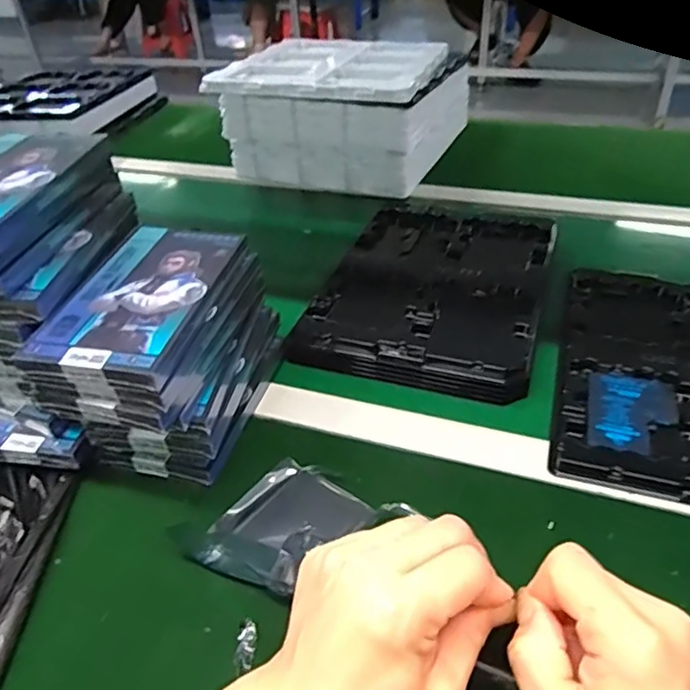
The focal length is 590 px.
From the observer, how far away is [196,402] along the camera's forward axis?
417 mm

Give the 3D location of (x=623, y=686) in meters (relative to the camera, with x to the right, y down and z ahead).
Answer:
(0.099, 0.122, 0.212)

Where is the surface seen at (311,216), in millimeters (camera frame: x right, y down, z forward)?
(-50, -191, 882)

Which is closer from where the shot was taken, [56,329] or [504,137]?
[56,329]

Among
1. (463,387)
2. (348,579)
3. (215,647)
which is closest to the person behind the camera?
(348,579)

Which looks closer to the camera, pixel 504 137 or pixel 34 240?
pixel 34 240

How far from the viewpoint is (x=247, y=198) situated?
2.993ft

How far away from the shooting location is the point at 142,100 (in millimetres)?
1194

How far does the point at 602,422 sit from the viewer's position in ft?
1.545

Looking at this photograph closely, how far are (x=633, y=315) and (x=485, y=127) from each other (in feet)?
1.860

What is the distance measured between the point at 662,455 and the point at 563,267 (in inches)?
12.17

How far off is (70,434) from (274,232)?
1.745 ft

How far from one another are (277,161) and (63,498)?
1.953ft

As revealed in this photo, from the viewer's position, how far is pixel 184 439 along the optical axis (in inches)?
16.44

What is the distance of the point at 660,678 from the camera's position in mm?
210

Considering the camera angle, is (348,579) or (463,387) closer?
(348,579)

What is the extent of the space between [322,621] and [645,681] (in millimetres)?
120

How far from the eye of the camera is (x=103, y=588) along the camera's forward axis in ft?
1.264

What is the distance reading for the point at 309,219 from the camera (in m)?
0.884

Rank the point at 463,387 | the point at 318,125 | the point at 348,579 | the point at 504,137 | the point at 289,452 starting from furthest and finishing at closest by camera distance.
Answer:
the point at 504,137
the point at 318,125
the point at 463,387
the point at 289,452
the point at 348,579

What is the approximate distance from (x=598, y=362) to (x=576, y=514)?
161 mm

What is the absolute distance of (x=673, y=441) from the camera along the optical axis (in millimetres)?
452

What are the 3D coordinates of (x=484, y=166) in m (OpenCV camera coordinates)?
(0.246, -0.313, 1.046)
